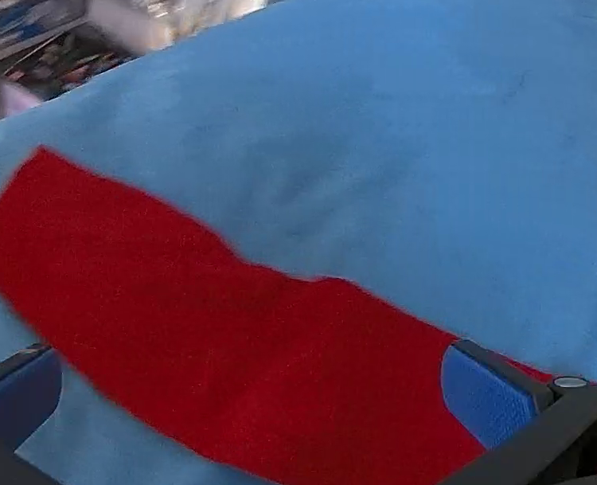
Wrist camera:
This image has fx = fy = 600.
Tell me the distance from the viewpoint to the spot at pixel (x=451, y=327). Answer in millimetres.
357
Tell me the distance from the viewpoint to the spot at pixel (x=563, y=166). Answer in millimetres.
500
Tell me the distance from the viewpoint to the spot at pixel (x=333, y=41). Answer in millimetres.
490
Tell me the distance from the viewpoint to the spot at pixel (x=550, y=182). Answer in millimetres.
478
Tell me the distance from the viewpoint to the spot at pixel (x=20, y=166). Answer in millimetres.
320
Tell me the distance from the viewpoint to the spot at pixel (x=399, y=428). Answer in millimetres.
301
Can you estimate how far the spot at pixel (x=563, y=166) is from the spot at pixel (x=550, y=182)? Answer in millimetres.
38
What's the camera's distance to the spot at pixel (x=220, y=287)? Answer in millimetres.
320
